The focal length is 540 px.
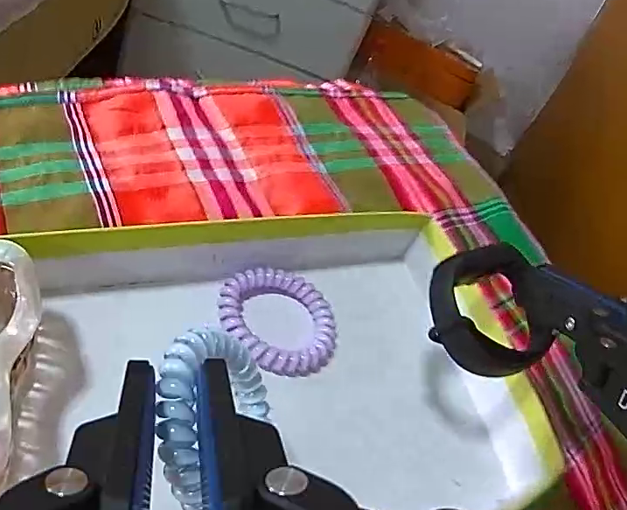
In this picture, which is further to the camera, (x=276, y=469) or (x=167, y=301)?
(x=167, y=301)

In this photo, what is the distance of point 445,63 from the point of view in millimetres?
1096

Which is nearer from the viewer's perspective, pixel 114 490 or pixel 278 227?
pixel 114 490

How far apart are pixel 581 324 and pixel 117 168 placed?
0.721ft

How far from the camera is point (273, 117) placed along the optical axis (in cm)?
32.6

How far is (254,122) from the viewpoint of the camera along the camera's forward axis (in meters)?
0.315

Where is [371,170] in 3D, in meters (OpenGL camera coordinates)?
(0.038, 0.053, -0.341)

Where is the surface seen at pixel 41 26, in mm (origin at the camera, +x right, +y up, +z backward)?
(-331, 293, -573)

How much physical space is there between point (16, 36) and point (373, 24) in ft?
2.376

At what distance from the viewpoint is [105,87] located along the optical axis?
28.0 centimetres

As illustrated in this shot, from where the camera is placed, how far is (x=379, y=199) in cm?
32.8

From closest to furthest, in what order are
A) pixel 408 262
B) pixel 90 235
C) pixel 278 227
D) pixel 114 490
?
pixel 114 490 → pixel 90 235 → pixel 278 227 → pixel 408 262

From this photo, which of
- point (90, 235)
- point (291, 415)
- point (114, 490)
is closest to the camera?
point (114, 490)

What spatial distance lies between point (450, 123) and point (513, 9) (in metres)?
0.378

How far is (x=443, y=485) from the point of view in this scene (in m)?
0.221

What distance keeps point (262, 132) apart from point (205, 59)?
62.8cm

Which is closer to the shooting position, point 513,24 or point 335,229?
point 335,229

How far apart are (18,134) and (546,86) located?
1392mm

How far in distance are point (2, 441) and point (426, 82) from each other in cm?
112.8

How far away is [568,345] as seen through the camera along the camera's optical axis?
1.066ft

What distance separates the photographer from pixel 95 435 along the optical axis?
8.4 centimetres

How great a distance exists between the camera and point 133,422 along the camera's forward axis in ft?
0.283

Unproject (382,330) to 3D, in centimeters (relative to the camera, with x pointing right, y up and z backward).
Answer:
(3.4, -3.6, -26.0)
